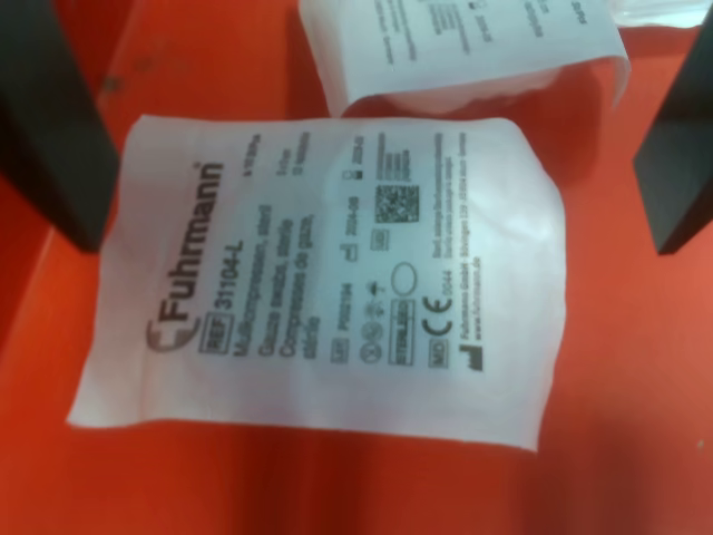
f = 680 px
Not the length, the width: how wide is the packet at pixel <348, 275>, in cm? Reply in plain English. Around 8.6 cm, I'd say.
